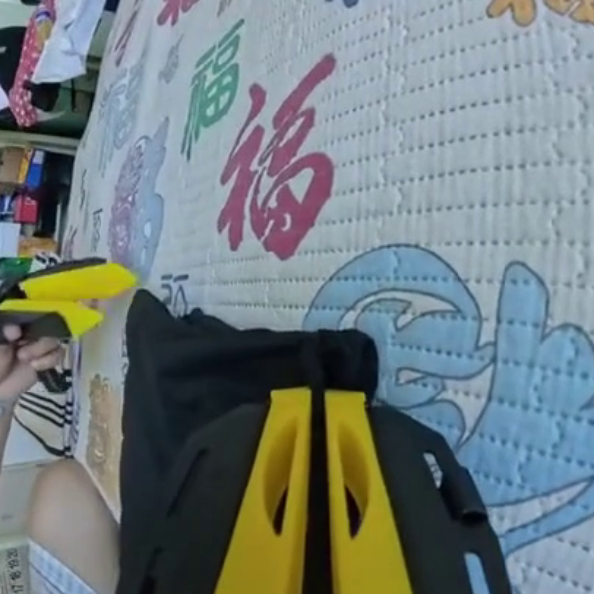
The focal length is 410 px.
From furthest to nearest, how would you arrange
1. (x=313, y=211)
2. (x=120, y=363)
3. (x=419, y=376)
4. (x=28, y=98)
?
(x=28, y=98) → (x=120, y=363) → (x=313, y=211) → (x=419, y=376)

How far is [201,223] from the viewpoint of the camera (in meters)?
0.28

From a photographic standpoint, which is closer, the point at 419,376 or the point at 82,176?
the point at 419,376

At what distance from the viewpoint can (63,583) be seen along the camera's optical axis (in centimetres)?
41.7

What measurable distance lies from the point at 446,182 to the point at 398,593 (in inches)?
5.01

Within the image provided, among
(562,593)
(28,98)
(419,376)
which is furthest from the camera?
(28,98)

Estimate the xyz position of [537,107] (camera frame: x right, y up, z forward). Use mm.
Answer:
(74, 64, 113)

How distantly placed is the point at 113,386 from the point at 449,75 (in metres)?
0.44

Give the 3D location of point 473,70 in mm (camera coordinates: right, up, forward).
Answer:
(60, 84, 131)

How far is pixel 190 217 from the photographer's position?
29.0cm

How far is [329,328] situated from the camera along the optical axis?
17.5cm

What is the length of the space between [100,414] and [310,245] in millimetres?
422

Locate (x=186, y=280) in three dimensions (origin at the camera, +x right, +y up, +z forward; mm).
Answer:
(-77, 14, 286)

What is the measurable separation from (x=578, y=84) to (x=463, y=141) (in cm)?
4.4

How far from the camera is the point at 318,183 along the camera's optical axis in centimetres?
18.8

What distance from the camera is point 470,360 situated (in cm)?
12.4

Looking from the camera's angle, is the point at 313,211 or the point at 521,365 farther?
the point at 313,211

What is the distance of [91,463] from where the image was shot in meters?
0.49

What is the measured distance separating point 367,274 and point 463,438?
7.2 centimetres

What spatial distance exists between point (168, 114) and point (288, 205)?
8.69 inches

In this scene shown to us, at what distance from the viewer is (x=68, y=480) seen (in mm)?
511

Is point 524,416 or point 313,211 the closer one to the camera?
point 524,416

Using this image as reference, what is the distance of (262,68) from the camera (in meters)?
0.24
